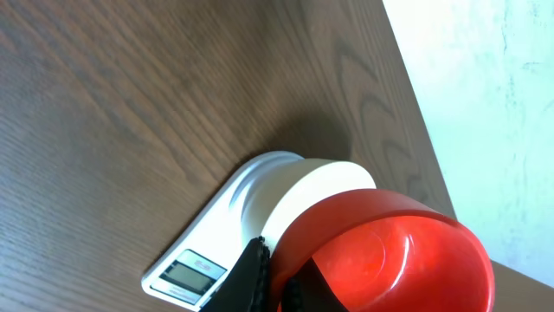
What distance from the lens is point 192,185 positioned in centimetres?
30.0

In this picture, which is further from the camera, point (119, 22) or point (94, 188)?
point (94, 188)

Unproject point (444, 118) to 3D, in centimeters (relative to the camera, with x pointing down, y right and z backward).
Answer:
(-6.9, 29.6, -50.2)

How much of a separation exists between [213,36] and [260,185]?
0.152 meters

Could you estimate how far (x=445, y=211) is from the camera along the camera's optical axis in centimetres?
72.9

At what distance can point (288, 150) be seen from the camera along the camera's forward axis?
364 millimetres

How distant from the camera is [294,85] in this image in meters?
0.342

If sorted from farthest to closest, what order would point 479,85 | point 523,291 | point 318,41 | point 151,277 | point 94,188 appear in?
point 523,291 → point 479,85 → point 318,41 → point 151,277 → point 94,188

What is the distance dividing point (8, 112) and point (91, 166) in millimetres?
66

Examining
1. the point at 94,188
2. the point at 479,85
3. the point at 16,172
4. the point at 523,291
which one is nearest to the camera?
the point at 16,172

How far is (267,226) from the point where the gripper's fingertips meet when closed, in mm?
145

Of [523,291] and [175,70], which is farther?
[523,291]

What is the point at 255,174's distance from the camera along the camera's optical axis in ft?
0.998

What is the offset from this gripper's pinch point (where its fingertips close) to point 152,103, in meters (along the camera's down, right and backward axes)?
(-0.082, -0.115, -0.160)

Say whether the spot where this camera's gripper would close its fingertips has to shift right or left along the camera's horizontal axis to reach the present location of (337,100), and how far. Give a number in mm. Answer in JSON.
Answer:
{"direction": "right", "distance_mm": 81}

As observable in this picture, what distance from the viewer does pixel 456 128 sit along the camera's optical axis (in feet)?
1.651

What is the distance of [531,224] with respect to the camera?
58.8 cm

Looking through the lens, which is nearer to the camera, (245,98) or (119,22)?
(119,22)

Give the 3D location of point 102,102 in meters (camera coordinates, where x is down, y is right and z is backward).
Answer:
(-0.045, -0.148, -0.233)

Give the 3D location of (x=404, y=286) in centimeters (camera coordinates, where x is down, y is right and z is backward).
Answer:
(5.3, 5.1, -11.3)

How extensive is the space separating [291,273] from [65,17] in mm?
248

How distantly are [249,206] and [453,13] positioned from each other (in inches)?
13.33

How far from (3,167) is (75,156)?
4.4cm

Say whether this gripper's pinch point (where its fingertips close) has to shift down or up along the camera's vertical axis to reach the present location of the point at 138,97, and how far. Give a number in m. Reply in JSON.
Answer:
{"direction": "up", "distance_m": 0.086}

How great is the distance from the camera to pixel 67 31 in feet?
0.682

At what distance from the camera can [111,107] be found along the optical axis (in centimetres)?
23.7

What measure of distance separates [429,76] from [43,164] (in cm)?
50.1
